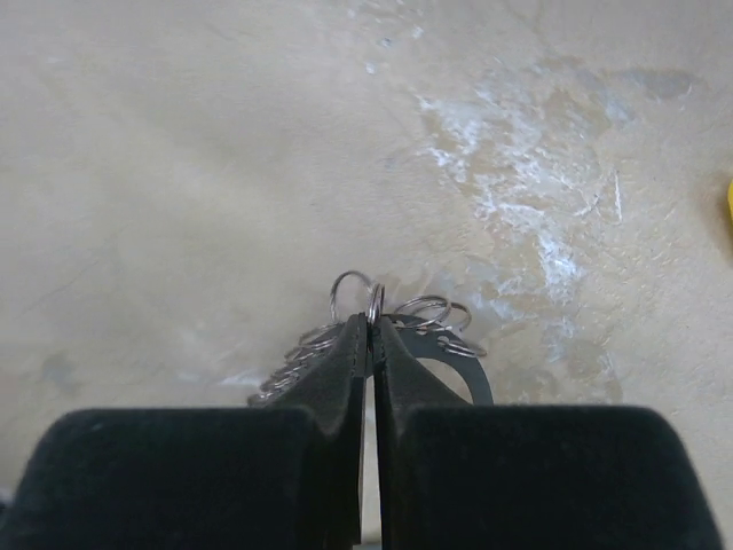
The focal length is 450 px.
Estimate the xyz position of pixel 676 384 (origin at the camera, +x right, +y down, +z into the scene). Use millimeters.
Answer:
(133, 46, 196)

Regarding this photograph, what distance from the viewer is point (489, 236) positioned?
19.9 centimetres

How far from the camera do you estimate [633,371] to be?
197 mm

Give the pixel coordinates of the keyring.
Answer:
[430,313]

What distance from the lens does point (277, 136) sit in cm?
20.4

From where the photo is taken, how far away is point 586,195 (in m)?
0.196

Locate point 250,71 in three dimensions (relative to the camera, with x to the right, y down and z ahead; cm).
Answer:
(-5.7, -9.6, 20.4)

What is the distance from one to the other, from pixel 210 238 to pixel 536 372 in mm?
160

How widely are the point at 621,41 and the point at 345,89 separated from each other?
0.400 ft

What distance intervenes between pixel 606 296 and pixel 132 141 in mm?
228

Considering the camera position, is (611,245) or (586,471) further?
(611,245)

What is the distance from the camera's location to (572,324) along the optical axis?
0.198 metres

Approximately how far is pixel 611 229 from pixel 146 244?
212 millimetres

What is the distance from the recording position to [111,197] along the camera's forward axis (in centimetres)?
21.0

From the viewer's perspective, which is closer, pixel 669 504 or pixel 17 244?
pixel 669 504

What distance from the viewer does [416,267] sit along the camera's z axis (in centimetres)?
20.2

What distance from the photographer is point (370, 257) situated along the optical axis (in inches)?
8.00

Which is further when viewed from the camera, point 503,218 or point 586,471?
point 503,218
